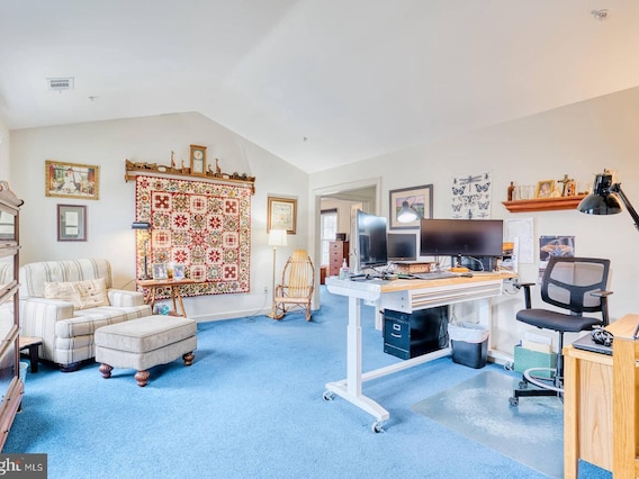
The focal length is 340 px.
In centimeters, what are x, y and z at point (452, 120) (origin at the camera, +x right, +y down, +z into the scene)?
(133, -118, 335)

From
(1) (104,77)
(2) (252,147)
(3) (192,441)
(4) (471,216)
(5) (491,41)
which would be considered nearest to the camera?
(3) (192,441)

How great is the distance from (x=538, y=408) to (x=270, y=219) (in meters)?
4.09

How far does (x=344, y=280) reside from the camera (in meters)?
2.33

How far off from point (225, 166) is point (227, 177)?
0.16 m

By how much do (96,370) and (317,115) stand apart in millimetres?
3348

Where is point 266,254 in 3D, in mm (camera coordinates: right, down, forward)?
(-830, 236, 5352)

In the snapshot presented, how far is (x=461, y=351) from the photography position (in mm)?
3131

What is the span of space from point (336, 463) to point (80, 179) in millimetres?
4074

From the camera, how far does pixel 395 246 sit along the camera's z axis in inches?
133

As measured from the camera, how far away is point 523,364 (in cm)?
284

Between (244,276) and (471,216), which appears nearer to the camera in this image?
(471,216)

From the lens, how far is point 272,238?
202 inches

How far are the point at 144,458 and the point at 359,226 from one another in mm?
1804

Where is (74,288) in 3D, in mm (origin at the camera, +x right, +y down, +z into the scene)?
(-2452, 490, 3495)

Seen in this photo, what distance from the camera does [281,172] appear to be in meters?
5.47

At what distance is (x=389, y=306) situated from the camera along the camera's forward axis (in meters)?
2.31

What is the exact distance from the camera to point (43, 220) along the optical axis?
3807mm

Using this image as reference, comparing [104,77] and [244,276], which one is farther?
[244,276]

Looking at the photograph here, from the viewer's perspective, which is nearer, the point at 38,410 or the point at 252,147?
the point at 38,410

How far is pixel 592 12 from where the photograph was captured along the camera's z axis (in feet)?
6.34

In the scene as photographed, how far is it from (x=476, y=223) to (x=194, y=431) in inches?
108

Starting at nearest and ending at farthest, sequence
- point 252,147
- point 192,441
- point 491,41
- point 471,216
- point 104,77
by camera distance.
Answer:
point 192,441, point 491,41, point 104,77, point 471,216, point 252,147
